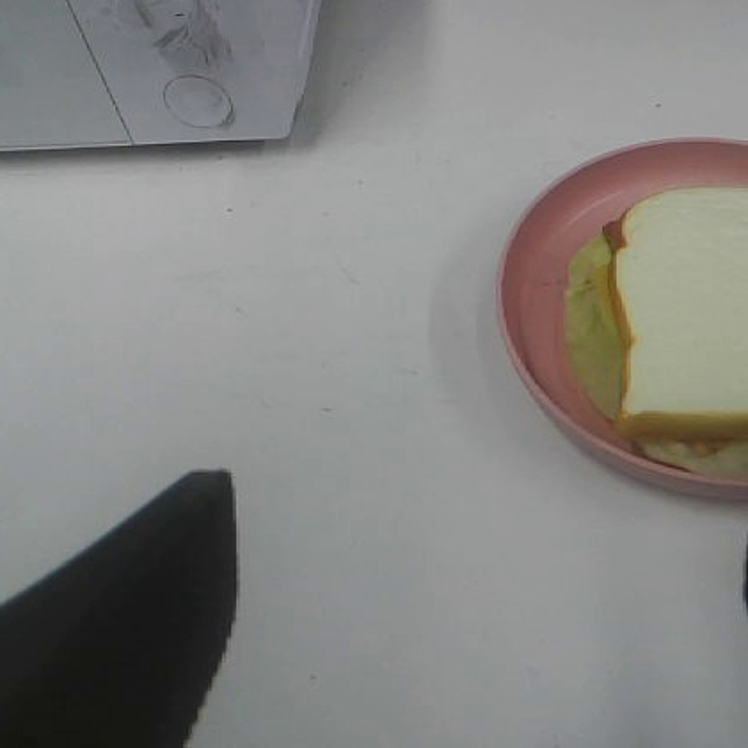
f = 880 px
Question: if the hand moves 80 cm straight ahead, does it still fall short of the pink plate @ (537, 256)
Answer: no

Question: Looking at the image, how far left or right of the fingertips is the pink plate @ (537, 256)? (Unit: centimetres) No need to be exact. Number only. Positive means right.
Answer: 3

